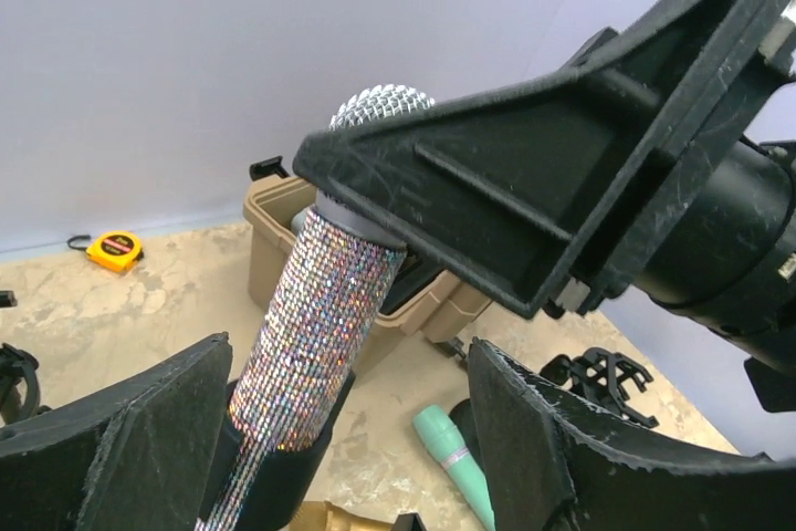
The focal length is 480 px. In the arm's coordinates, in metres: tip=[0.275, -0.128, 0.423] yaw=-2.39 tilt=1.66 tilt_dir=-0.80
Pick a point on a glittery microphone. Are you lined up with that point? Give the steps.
Glittery microphone: pixel (346, 254)
Spot straight below the gripper: (321, 423)
Offset right in the image ≈ -0.005 m (measured in the arm's xy plane; from this camera angle, the point appears right of the landing spot)
Offset up in the image ≈ 0.027 m
Image right, in the arm's axes = (cos(yaw), sin(yaw)) = (cos(-2.39), sin(-2.39)) = (-0.731, -0.683)
Image up, in the arm's axes = (-sin(yaw), cos(yaw)) = (0.683, -0.731)
Move = offset right × image right + offset up × image up = -0.005 × (-0.731, -0.683) + 0.027 × (0.683, -0.731) = (0.022, -0.016) m
Goal = tip + move = (0.275, -0.128) + (0.022, -0.016) = (0.297, -0.144) m
Length of the move = √(0.022² + (-0.016)²) = 0.027 m
Lined up (within 0.02 m)? 0.027 ≥ 0.02, so no
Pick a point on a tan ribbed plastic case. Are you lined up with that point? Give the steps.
Tan ribbed plastic case: pixel (451, 303)
Spot straight below the gripper: (321, 423)
Offset right in the image ≈ 0.122 m
Offset up in the image ≈ 0.190 m
Image right, in the arm's axes = (cos(yaw), sin(yaw)) = (cos(-2.39), sin(-2.39)) = (-0.731, -0.683)
Image up, in the arm's axes = (-sin(yaw), cos(yaw)) = (0.683, -0.731)
Move = offset right × image right + offset up × image up = 0.122 × (-0.731, -0.683) + 0.190 × (0.683, -0.731) = (0.041, -0.222) m
Goal = tip + move = (0.275, -0.128) + (0.041, -0.222) = (0.316, -0.350) m
Length of the move = √(0.041² + (-0.222)²) = 0.226 m
Lined up (within 0.02 m)? 0.226 ≥ 0.02, so no
